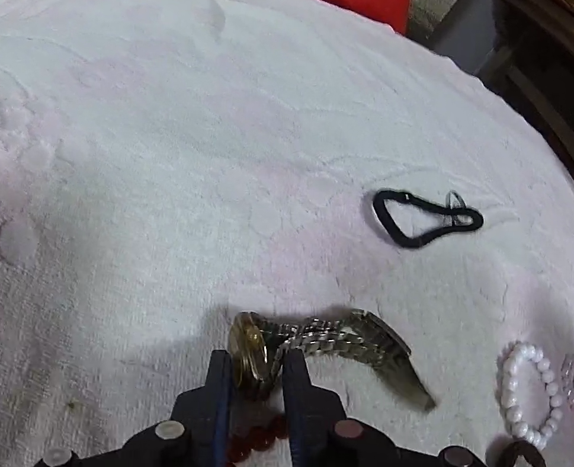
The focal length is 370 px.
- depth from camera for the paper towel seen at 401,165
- I don't see a paper towel.
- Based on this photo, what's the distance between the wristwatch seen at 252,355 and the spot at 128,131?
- Approximately 12.0 centimetres
